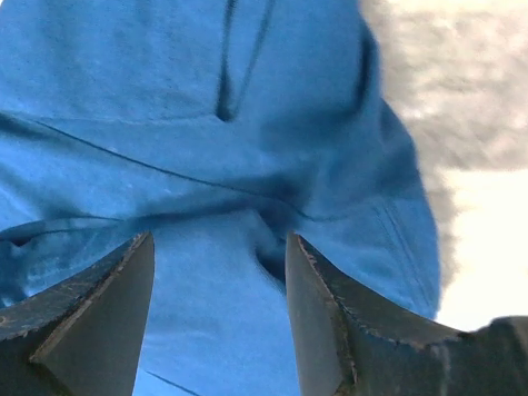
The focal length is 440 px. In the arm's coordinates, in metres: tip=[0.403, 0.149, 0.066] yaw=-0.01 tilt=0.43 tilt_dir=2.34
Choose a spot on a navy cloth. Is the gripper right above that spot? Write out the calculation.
Navy cloth: at (171, 79)
Spot straight below the gripper: (252, 180)
Offset right in the picture ≈ -0.030 m
Offset up in the picture ≈ 0.043 m
Picture right, in the arm's axes = (cos(yaw), sin(yaw)) = (cos(-0.01), sin(-0.01)) = (1.000, -0.010)
Picture up, in the arm's axes = (-sin(yaw), cos(yaw)) = (0.010, 1.000)
Move = offset right × picture right + offset up × picture up = -0.030 × (1.000, -0.010) + 0.043 × (0.010, 1.000) = (-0.030, 0.043) m
New position = tip + move = (0.403, 0.149) + (-0.030, 0.043) = (0.373, 0.192) m
Length of the move = √((-0.030)² + 0.043²) = 0.052 m
Lined up (within 0.02 m)? 0.052 ≥ 0.02, so no
